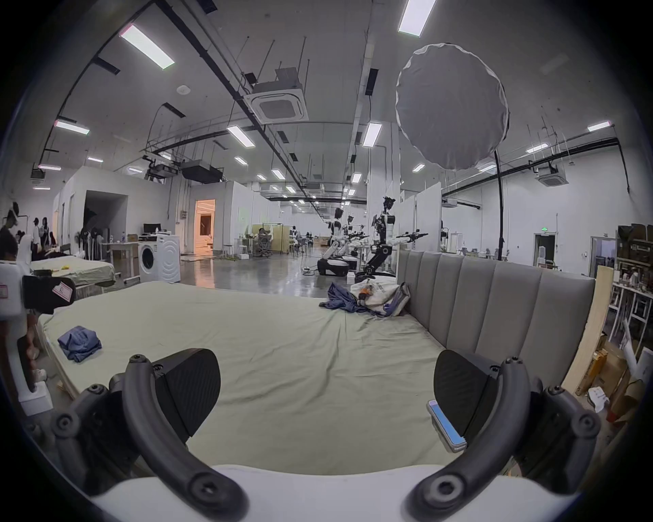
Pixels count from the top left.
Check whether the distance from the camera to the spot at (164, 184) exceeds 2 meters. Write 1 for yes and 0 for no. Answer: 1
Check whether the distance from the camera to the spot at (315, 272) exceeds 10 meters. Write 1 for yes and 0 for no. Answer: 0
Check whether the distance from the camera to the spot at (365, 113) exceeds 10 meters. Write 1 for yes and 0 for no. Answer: 0
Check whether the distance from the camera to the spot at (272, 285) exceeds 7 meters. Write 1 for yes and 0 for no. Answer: 0
